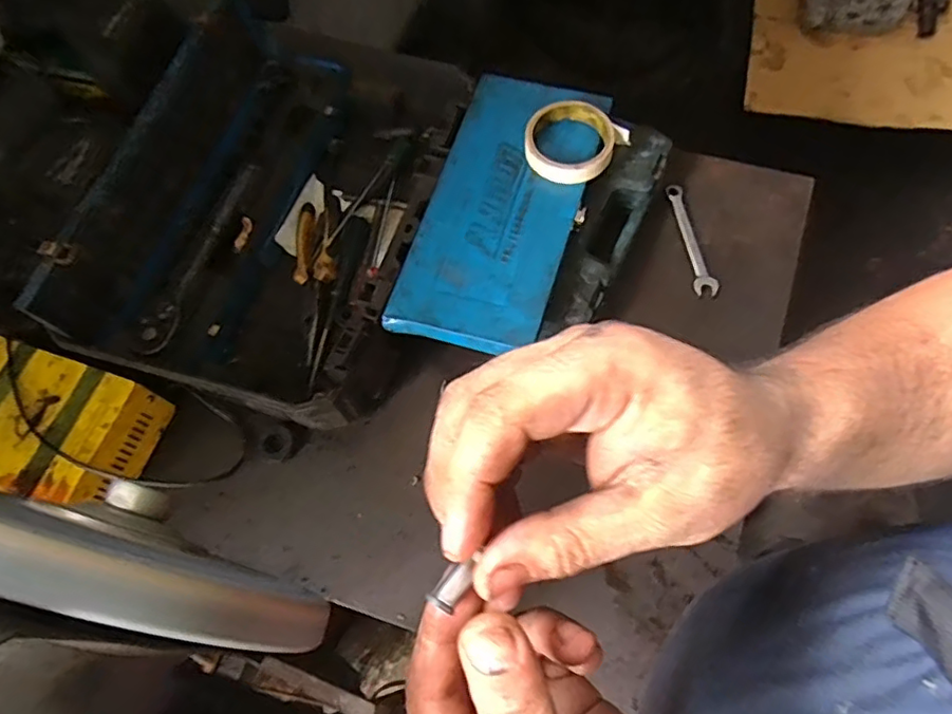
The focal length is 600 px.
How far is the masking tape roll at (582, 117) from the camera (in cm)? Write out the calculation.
Edges: (523, 142), (629, 142)
Real size parallel to the image plane ≈ 10.9 cm
Size in pixels = 629 − 523 = 106 px
Depth = focal length × real size / size in pixels = 600 × 10.9 / 106 = 61.7 cm
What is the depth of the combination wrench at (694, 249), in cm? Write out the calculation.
Edges: (667, 186), (711, 299)
Real size parallel to the image plane ≈ 13.7 cm
Size in pixels = √((711 − 667)² + (299 − 186)²) = 121 px
Depth = focal length × real size / size in pixels = 600 × 13.7 / 121 = 67.9 cm
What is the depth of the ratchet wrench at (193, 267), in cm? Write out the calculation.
Edges: (260, 171), (137, 355)
Real size parallel to the image plane ≈ 23.4 cm
Size in pixels = √((260 − 137)² + (355 − 171)²) = 221 px
Depth = focal length × real size / size in pixels = 600 × 23.4 / 221 = 63.5 cm
